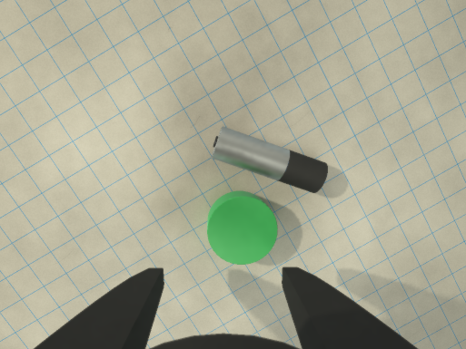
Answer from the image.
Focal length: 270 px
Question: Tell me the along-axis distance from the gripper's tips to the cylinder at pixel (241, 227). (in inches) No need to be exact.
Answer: roughly 1 inch

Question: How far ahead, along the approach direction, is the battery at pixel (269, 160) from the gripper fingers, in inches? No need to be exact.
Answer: roughly 1 inch

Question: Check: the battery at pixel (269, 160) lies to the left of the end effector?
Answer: no

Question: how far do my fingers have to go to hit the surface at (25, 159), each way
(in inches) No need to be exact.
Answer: left 5 inches / up 2 inches / forward 2 inches

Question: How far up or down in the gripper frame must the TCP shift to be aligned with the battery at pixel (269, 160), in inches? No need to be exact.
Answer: up 2 inches

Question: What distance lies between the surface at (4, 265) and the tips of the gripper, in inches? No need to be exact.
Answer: roughly 6 inches

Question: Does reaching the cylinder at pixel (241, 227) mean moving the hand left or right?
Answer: right

